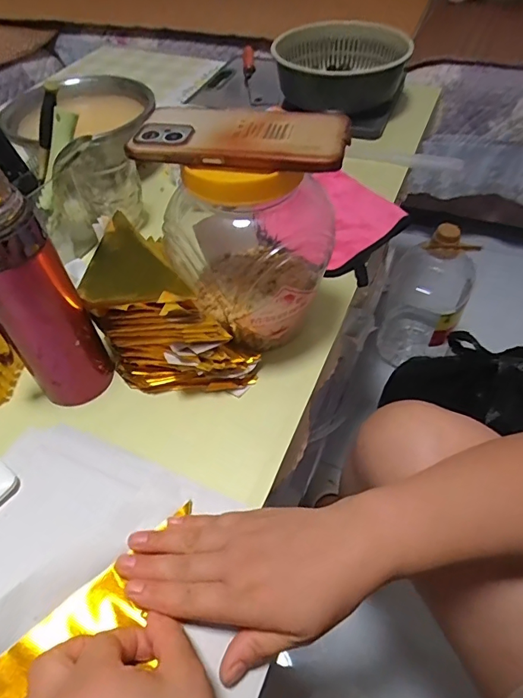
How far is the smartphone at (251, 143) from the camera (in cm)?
34.5
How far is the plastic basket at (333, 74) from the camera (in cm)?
75.6
